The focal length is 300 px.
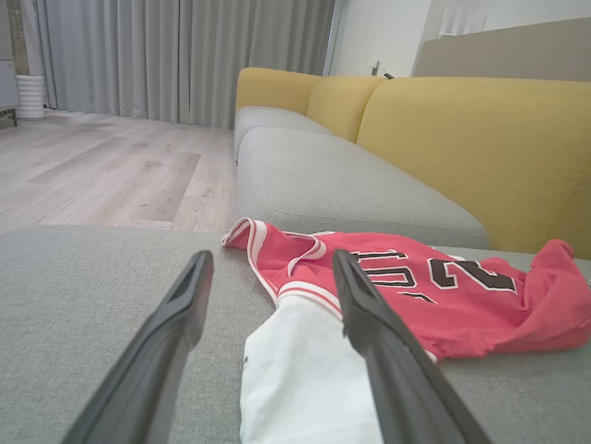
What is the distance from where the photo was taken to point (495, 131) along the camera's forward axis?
814mm

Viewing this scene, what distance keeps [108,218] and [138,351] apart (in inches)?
49.69

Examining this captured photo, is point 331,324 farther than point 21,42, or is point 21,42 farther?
point 21,42

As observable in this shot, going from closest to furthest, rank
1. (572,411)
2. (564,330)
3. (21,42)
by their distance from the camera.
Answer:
(572,411)
(564,330)
(21,42)

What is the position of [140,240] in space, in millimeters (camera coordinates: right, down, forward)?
(-187, 22, 347)

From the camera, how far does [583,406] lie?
220mm

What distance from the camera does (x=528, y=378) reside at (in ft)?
0.77

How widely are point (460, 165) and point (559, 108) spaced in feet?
0.88

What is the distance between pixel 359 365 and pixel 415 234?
0.51 m

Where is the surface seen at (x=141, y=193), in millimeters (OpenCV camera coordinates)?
(-743, -139, 1396)

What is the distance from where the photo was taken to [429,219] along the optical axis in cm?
68.0

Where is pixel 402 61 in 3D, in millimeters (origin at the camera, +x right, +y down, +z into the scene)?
(640, -957, 1873)

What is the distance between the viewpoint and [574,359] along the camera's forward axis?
26.4 cm

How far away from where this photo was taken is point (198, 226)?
1178mm

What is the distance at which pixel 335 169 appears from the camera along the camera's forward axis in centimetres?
84.7

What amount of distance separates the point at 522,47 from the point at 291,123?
107.3 centimetres

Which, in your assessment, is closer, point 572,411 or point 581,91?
point 572,411

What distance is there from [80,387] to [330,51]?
3.67 metres

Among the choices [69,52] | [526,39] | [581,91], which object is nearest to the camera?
[581,91]

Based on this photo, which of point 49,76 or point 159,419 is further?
point 49,76

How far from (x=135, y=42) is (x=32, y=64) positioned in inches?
38.10

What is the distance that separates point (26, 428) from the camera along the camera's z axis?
0.465ft

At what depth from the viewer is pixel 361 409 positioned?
0.18m
